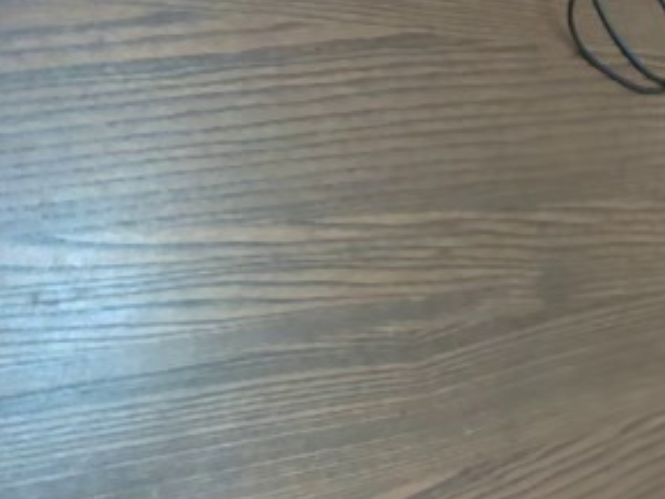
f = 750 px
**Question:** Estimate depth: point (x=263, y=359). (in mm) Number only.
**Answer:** 410

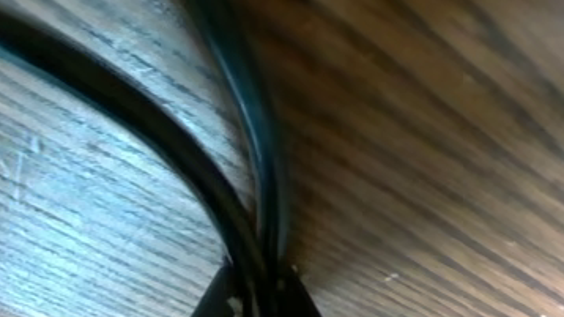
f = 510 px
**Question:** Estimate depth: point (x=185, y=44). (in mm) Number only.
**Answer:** 63

